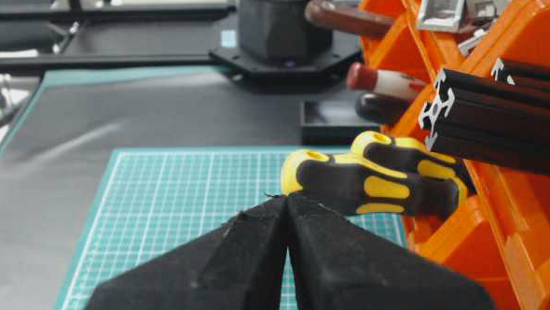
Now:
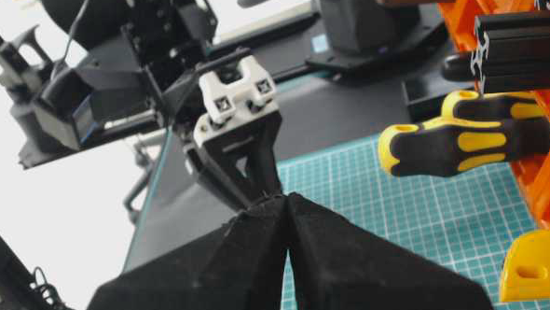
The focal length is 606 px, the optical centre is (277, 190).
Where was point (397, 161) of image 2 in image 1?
[300, 187]
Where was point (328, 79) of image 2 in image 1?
[228, 77]
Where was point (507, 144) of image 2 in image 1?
[409, 198]
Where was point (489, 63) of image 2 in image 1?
[448, 122]
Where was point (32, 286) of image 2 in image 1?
out of view
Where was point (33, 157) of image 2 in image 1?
out of view
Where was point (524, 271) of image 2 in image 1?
out of view
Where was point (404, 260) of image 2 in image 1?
on the gripper
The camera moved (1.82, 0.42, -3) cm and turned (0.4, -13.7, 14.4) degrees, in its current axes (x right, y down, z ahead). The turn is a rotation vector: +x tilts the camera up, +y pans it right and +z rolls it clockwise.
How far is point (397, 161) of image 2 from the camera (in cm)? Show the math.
Same point in image 1: (300, 187)
Lens distortion: small
Corrected for the turn = (300, 187) rotated by (-0.4, 13.7, -14.4) degrees = (447, 167)
Disparity in x = 447 - 397 = 50 px
Pixels from centre = 447 - 277 = 170 px
Depth = (focal length * move right - pixels from centre * move ahead) / disparity = (606 * 1.82 - 170 * (-3)) / 50 = (1102.92 - (-510)) / 50 = 1612.92 / 50 = 32.3 cm
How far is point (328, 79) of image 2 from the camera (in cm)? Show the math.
Same point in image 1: (228, 77)
Lens distortion: small
Corrected for the turn = (228, 77) rotated by (-0.4, 13.7, -14.4) degrees = (346, 78)
Disparity in x = 346 - 328 = 18 px
Pixels from centre = 346 - 277 = 69 px
Depth = (focal length * move right - pixels from centre * move ahead) / disparity = (606 * 1.82 - 69 * (-3)) / 18 = (1102.92 - (-207)) / 18 = 1309.92 / 18 = 72.8 cm
